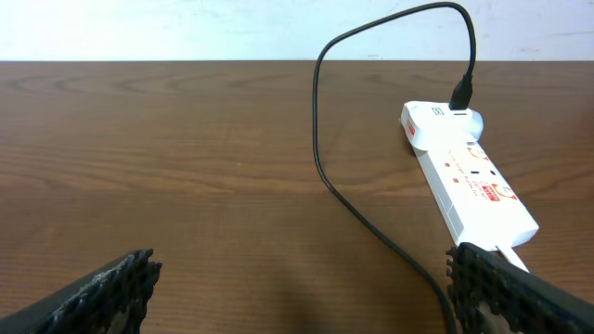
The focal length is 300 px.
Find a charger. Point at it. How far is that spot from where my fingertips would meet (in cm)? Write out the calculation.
Where the fingertips would meet: at (293, 276), depth: about 9.5 cm
Charger: at (489, 221), depth: about 23.4 cm
Ahead = object depth - fingertip depth = 23.4 - 9.5 = 13.9 cm
Right of the fingertips: about 15.3 cm
Down from the fingertips: about 0.9 cm
Distance = sqrt(ahead^2 + right^2 + down^2) = sqrt(13.9^2 + 15.3^2 + 0.9^2) = 20.7 cm
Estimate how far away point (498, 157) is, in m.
0.34
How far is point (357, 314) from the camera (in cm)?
20.8
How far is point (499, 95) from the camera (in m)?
0.44
